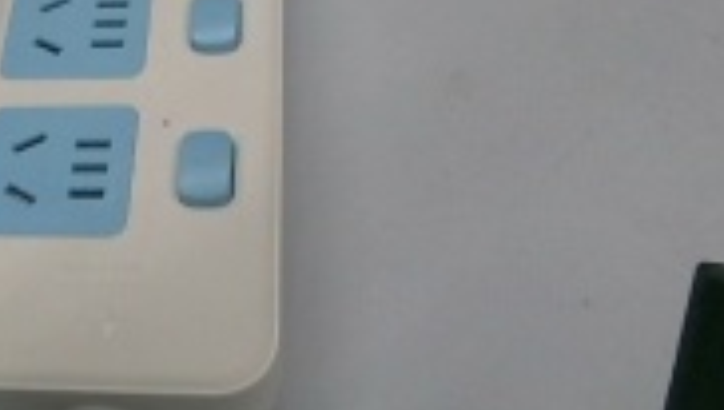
**Question:** Is the spot at 336,53 at a shallower depth than the strip seen at 109,165? Return a boolean.
**Answer:** false

**Question:** Give the 3D distance separating the strip seen at 109,165 and the spot at 586,85. No need to be exact.
**Answer:** It comes to 13 cm.

**Question:** Identify the one closer to the camera: the spot at 511,133 or the spot at 169,141.
**Answer:** That's the spot at 169,141.

**Question:** What's the distance from my viewpoint to the spot at 443,77? No need to be exact.
**Answer:** Approximately 24 cm.

**Question:** Range to the spot at 435,141? No need to be exact.
**Answer:** Maybe 23 cm.

**Question:** Find the depth of the spot at 586,85. No need to be exact.
**Answer:** Roughly 24 cm.

**Question:** Say the depth of the spot at 415,101. No need to be exact.
**Answer:** 23 cm, roughly.

